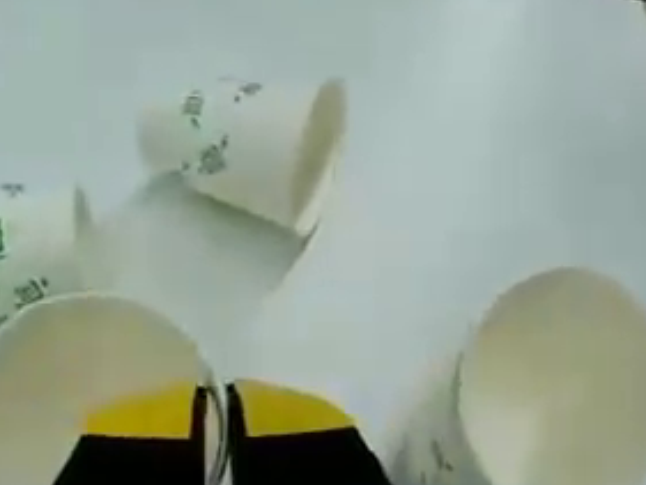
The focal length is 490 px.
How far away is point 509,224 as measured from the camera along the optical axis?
10.15 inches

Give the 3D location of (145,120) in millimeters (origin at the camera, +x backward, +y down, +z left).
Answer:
(-219, -58, 85)

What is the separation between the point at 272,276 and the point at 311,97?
3.41 inches

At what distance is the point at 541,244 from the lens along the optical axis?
0.25 metres

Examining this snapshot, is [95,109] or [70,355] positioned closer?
[70,355]

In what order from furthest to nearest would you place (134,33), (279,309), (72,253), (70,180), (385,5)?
(385,5), (134,33), (70,180), (279,309), (72,253)

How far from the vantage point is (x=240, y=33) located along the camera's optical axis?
0.34 m

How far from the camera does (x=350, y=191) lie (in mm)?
264

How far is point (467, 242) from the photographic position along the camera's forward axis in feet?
0.82

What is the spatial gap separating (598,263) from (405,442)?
5.77 inches

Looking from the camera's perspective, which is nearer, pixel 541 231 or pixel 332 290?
pixel 332 290

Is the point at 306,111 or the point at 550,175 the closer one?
the point at 306,111

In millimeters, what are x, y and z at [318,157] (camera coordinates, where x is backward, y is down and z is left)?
(-246, -43, 2)

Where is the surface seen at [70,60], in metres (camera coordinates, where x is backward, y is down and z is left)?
(-0.319, -0.137, 0.192)

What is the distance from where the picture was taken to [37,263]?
17.2cm

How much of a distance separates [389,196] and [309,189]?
47 millimetres

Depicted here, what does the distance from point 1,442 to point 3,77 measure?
0.32 metres

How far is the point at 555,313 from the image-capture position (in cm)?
13.3

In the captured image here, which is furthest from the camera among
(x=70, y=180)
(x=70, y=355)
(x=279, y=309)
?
(x=70, y=180)

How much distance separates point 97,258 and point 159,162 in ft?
0.20

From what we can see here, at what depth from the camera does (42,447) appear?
0.11 m

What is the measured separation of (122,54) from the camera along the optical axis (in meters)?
0.33
